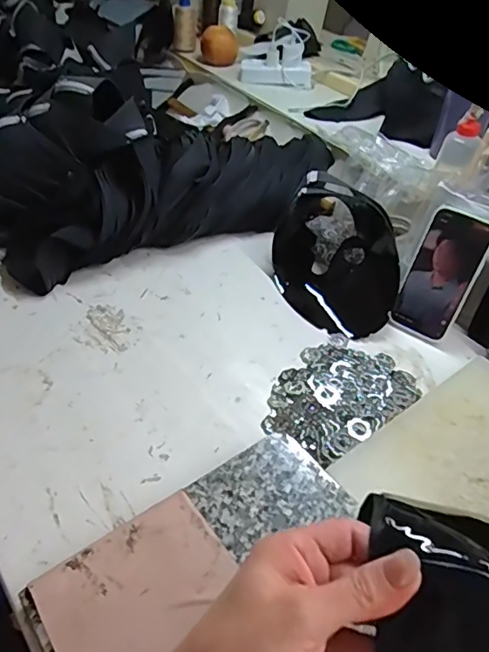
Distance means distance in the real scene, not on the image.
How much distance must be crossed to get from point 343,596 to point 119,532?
27.2cm

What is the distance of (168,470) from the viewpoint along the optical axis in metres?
0.544

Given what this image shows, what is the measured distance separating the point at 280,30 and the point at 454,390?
37.72 inches

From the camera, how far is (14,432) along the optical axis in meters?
0.556

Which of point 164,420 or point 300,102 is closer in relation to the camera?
point 164,420

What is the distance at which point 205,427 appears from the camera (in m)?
0.582

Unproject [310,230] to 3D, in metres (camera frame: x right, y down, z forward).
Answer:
(0.106, -0.153, 0.846)

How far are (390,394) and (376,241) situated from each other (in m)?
0.239

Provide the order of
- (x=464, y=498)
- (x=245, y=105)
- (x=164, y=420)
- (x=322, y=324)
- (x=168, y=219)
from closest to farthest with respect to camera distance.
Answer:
(x=464, y=498), (x=164, y=420), (x=322, y=324), (x=168, y=219), (x=245, y=105)

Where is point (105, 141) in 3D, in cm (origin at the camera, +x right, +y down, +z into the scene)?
(-23.9, -31.8, 90.8)

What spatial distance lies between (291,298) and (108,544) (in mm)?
423

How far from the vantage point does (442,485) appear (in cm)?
52.2

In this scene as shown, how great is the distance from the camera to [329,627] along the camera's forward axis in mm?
238

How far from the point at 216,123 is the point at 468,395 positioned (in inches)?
32.84

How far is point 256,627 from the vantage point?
0.237 meters

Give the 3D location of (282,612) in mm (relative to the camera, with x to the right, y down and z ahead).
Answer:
(17, 128, 239)

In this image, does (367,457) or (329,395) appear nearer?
(367,457)

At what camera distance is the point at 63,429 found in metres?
0.566

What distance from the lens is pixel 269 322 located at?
28.11 inches

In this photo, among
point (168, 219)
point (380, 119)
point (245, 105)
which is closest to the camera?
point (168, 219)

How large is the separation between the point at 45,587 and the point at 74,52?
119.2 centimetres

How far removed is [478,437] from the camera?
1.871ft

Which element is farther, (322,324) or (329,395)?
(322,324)
